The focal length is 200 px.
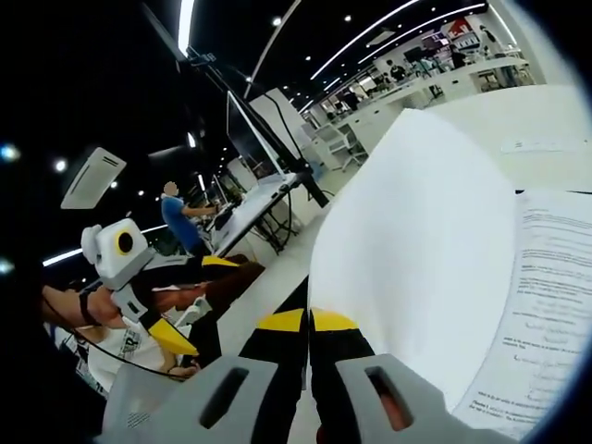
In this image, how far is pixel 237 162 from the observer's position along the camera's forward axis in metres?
5.071

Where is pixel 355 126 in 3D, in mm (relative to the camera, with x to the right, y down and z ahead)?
(739, -1417, 2445)

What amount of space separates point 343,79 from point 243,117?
574.4cm

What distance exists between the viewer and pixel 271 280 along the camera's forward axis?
1.329ft

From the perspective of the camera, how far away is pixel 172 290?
204 millimetres

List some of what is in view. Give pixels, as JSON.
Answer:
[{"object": "page", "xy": [416, 232]}]

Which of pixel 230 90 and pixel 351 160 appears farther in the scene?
pixel 351 160

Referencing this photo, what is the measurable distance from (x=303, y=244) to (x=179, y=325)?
0.944m

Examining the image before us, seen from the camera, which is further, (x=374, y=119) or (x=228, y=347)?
(x=374, y=119)

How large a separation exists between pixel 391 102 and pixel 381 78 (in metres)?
3.304

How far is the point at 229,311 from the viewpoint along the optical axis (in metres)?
0.416

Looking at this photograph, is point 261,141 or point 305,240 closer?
point 261,141

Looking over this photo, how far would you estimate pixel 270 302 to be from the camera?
343mm

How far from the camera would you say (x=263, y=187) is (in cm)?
56.3

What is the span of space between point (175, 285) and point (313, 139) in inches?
139.97

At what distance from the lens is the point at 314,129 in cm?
343.6

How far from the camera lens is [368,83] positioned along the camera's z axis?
163.87 inches

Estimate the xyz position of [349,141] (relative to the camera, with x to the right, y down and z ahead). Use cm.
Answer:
(71.5, -131.9, 280.3)
